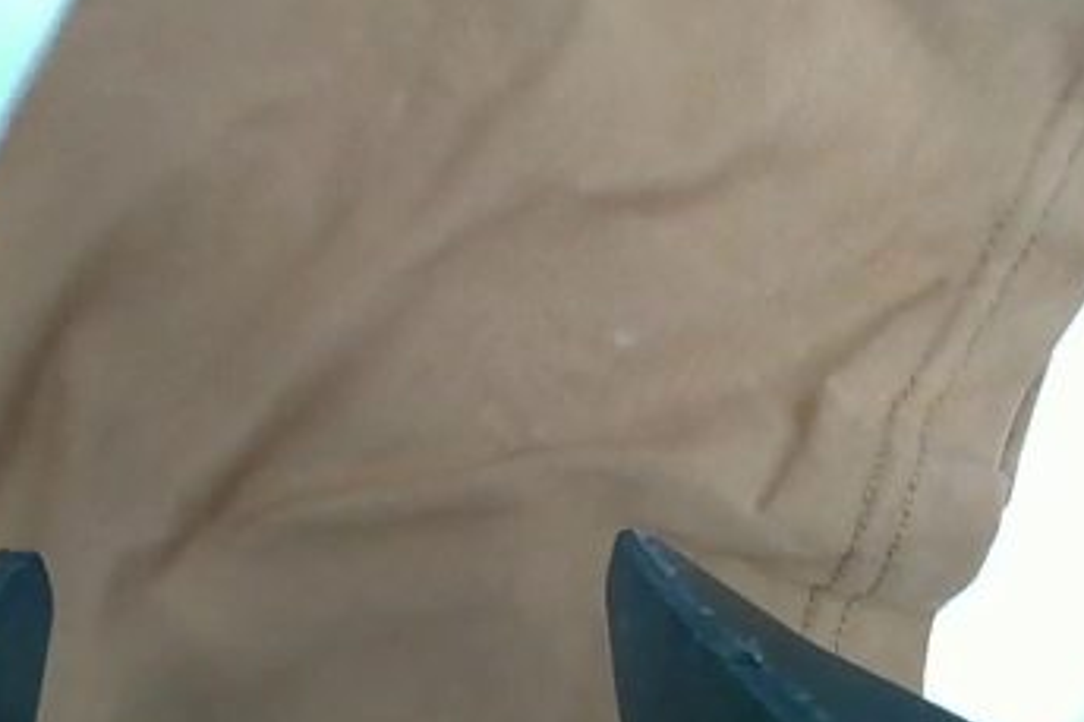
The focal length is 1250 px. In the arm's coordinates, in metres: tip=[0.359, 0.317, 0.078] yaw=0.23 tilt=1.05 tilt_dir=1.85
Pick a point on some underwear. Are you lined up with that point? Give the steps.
Underwear: pixel (521, 342)
Where the gripper would land if lowered straight down: (358, 584)
Gap right in the picture ~ 0.026 m
Gap up in the picture ~ 0.037 m
Picture right, in the arm's axes = (cos(yaw), sin(yaw)) = (cos(0.23), sin(0.23)) = (0.974, 0.228)
Picture up, in the arm's axes = (-sin(yaw), cos(yaw)) = (-0.228, 0.974)
Move = gap right * picture right + gap up * picture up = 0.026 * (0.974, 0.228) + 0.037 * (-0.228, 0.974) = (0.017, 0.042) m
New position = tip + move = (0.359, 0.317) + (0.017, 0.042) = (0.376, 0.359) m
Length of the move = sqrt(0.017**2 + 0.042**2) = 0.045 m
Lined up (within 0.02 m)? 0.045 >= 0.02, so no
